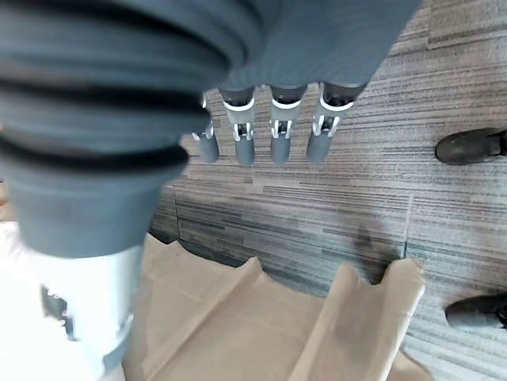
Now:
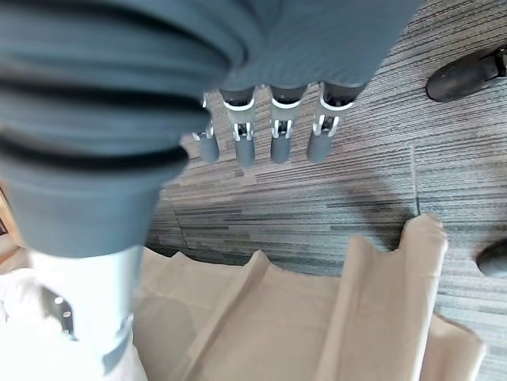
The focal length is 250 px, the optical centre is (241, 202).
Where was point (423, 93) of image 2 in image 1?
[432, 152]
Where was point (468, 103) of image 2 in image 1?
[469, 171]
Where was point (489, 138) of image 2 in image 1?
[480, 205]
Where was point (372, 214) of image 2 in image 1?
[363, 248]
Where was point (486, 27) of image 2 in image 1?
[499, 109]
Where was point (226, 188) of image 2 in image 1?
[232, 192]
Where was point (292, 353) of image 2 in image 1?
[270, 357]
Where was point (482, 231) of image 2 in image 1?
[456, 285]
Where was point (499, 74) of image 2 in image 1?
[501, 153]
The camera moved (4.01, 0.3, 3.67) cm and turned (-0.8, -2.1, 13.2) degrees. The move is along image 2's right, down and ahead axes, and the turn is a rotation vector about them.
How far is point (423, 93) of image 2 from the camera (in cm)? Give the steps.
Match in image 1: (432, 152)
Lens distortion: small
Without the rotation = (432, 152) rotated by (0.8, 2.1, -13.2) degrees = (430, 102)
Shift in y = 102 - 93 = 9 px, too small to triangulate
Depth ≈ 48.4 cm
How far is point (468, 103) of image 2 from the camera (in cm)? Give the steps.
Match in image 1: (469, 171)
Lens distortion: small
Without the rotation = (469, 171) rotated by (0.8, 2.1, -13.2) degrees = (473, 112)
Shift in y = 112 - 103 = 9 px, too small to triangulate
Depth ≈ 45.7 cm
